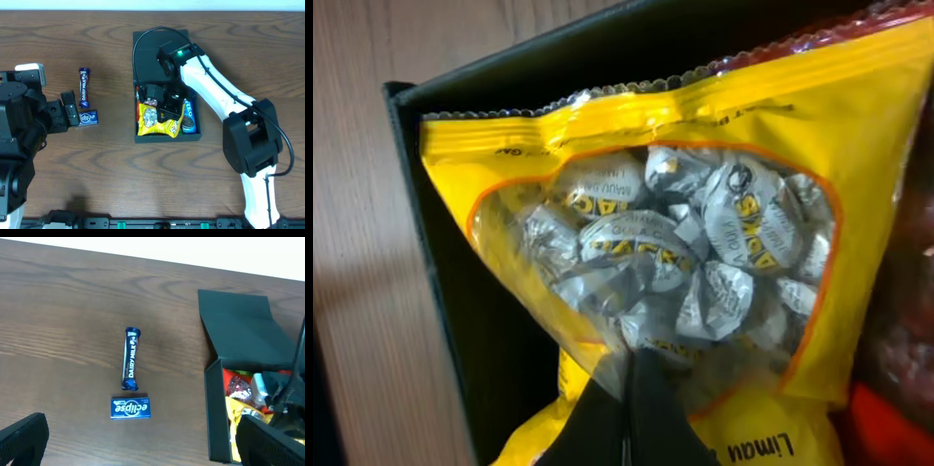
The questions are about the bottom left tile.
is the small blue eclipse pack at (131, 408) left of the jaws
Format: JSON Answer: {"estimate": true}
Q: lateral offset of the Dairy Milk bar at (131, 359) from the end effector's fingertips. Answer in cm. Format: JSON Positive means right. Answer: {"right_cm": -1.8}
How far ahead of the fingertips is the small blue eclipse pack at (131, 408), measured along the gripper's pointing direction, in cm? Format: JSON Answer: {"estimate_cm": 24.1}
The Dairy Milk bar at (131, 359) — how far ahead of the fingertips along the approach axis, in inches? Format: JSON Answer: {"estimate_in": 12.3}
